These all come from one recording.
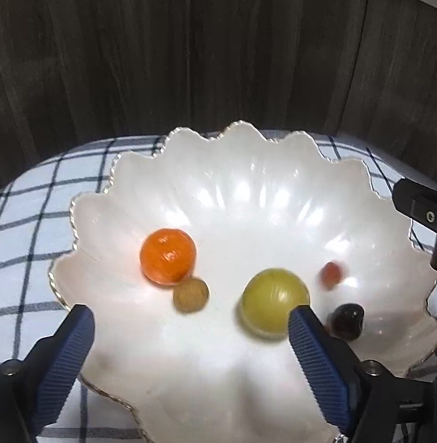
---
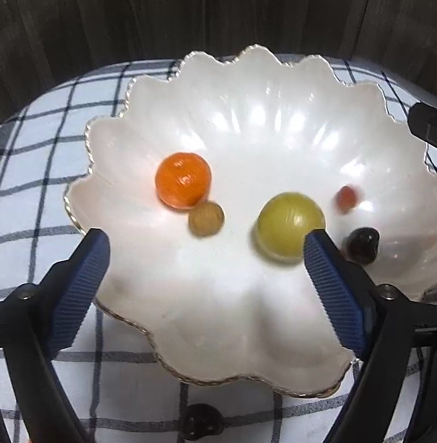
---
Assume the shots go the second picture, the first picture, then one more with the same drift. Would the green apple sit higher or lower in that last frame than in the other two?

Lower.

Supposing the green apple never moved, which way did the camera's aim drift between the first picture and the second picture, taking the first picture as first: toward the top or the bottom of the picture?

The bottom.

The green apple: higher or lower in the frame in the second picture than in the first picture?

Higher.

